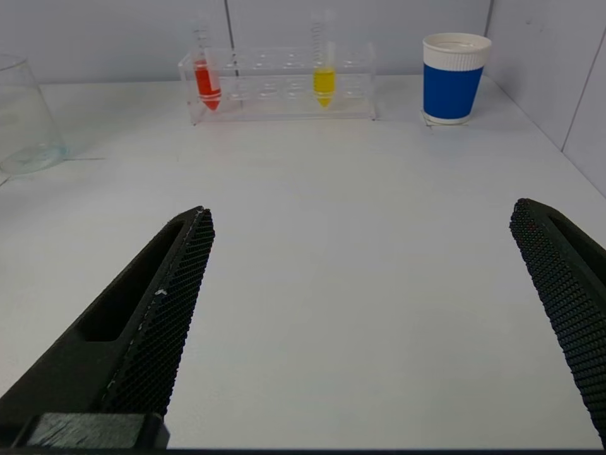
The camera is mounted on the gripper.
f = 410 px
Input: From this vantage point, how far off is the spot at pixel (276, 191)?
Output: approximately 15.7in
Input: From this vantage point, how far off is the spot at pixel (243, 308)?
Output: approximately 11.1in
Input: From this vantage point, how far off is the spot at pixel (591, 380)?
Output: approximately 3.2in
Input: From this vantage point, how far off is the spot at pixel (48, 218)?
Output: approximately 15.2in
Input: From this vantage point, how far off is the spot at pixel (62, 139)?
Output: approximately 19.0in
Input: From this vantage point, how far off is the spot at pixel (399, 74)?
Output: approximately 26.2in
